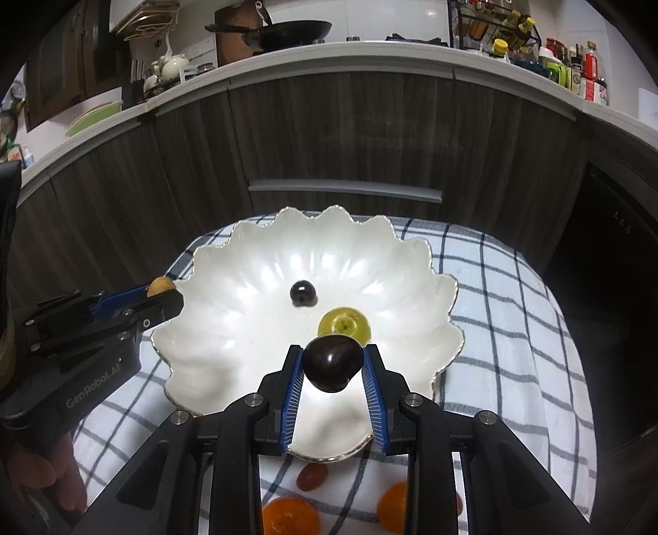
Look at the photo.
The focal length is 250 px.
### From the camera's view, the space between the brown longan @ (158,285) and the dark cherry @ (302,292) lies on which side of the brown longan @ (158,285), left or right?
right

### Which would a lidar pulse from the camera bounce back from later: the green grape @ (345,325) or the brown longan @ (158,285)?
the green grape

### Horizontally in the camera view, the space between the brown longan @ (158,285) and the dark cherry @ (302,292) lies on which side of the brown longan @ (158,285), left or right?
right

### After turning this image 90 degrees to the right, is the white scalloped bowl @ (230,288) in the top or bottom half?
top

